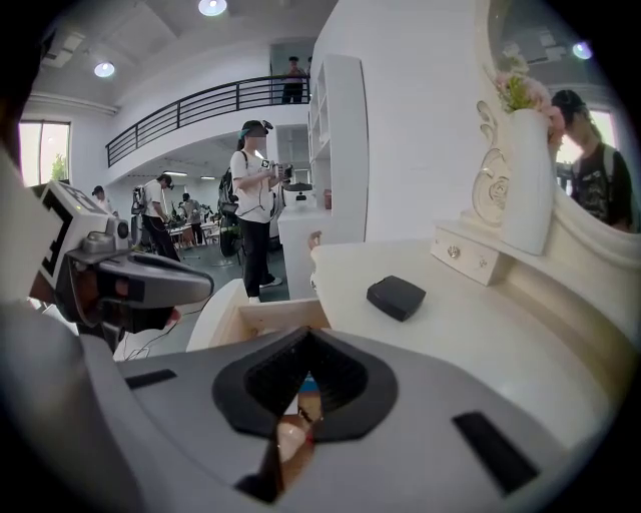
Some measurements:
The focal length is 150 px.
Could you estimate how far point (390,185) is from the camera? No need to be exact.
0.69 meters
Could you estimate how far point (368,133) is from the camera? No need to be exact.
0.79 meters
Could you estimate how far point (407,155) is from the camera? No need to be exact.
0.52 meters
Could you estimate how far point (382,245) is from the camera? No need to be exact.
0.41 meters
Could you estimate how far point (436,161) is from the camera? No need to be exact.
0.38 meters
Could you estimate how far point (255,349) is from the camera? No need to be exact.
0.07 meters
